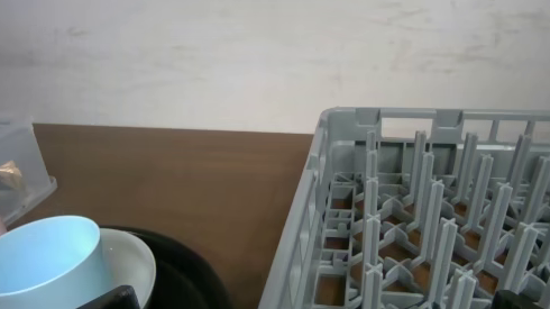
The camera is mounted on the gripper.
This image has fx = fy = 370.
Question: Which side of the image, right or left, is farther from the blue cup? Format: JSON
Answer: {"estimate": "right"}

Question: Suppose the image is cut in two down the middle and only the left piece is saved. Is the blue cup in the saved piece? Format: JSON
Answer: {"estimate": "yes"}

Question: Starting from the centre of the picture, which direction leads away from the pale plate at 127,252, left or right? Format: JSON
Answer: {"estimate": "right"}

Question: Drag the pale plate at 127,252 horizontally toward the nearest side edge of the frame. Which of its sides is at the back, right or left? Format: JSON
Answer: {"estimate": "right"}

